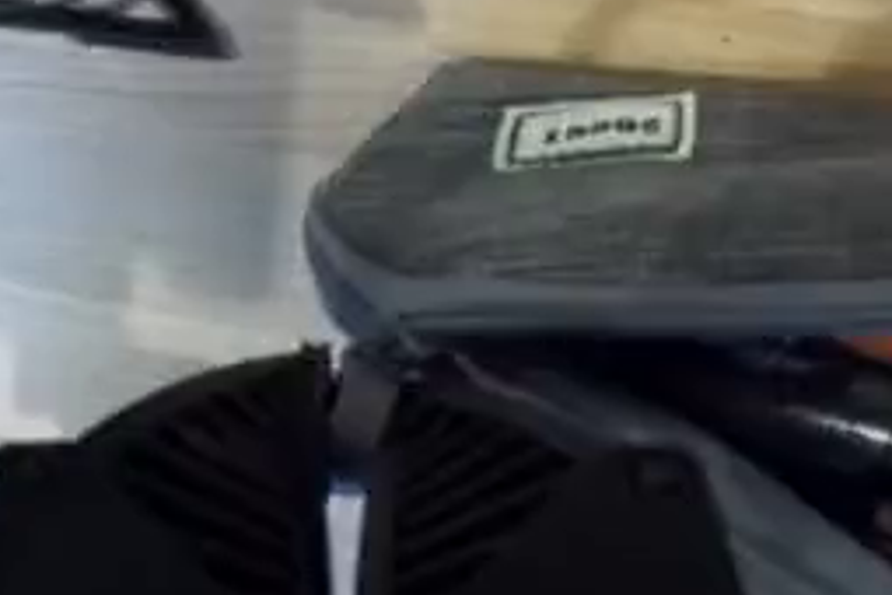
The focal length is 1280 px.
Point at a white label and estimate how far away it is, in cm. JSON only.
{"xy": [613, 131], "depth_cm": 24.1}
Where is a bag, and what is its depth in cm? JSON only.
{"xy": [568, 204], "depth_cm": 22.1}
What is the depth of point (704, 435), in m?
0.230
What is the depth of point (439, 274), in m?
0.216
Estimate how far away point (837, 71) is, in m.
0.269
